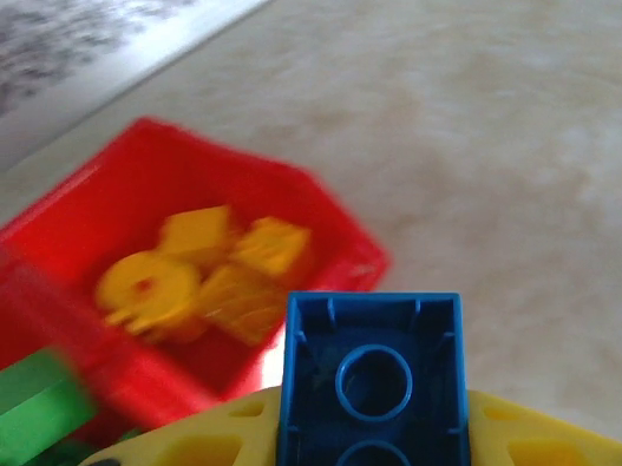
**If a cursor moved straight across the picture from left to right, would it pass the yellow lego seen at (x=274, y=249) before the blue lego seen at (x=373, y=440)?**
yes

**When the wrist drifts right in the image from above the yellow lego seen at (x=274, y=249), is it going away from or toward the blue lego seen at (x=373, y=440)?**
toward

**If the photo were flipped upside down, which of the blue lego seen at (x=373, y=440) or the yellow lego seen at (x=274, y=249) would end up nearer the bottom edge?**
the yellow lego

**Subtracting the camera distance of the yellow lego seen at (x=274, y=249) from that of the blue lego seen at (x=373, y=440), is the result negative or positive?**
negative

